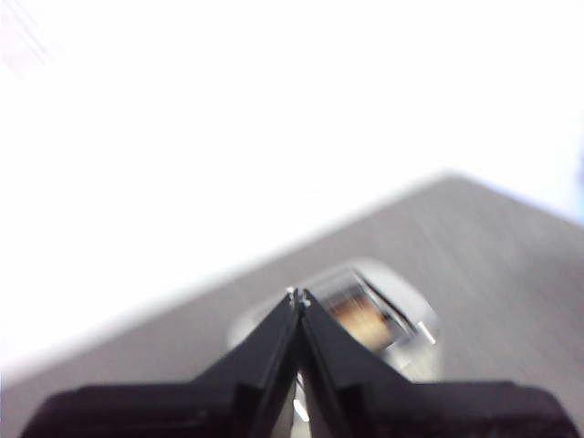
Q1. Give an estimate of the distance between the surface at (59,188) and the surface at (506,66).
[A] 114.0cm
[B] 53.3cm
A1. A

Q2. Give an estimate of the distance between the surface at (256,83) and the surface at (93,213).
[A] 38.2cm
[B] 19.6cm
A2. A

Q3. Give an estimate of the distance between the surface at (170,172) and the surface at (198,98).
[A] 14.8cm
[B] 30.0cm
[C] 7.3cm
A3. A

